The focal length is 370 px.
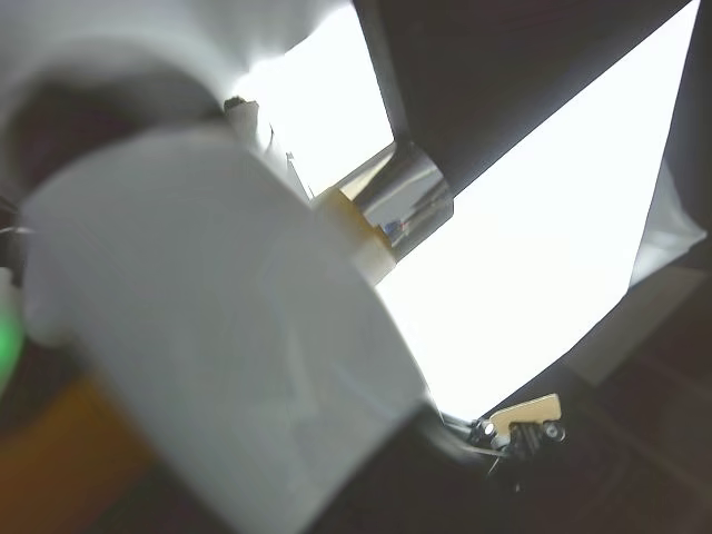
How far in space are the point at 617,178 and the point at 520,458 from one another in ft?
1.218

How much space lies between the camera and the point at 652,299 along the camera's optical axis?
6.395 ft

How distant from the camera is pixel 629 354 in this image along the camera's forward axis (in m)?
1.928

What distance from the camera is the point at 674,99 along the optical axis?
42.2cm

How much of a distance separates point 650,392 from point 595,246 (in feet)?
6.581

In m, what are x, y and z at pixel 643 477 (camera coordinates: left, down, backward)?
(-1.423, 0.932, -1.860)

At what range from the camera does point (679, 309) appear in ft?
6.430

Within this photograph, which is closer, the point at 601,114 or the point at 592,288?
the point at 601,114

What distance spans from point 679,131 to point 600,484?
2.094 m

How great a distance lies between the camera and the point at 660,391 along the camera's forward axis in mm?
1970

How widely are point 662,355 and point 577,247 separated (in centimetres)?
204.7

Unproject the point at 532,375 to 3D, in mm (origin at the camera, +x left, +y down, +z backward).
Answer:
(-269, 127, -610)

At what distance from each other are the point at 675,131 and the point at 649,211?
122 mm

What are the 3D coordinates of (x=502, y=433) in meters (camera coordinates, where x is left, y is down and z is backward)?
(-0.129, 0.132, -0.358)

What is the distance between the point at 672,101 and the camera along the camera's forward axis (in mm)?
423

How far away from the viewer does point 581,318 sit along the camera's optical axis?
597 millimetres

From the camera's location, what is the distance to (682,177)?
1.754 feet

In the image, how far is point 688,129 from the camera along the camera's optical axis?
0.469 meters

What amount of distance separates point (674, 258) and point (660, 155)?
0.877 ft
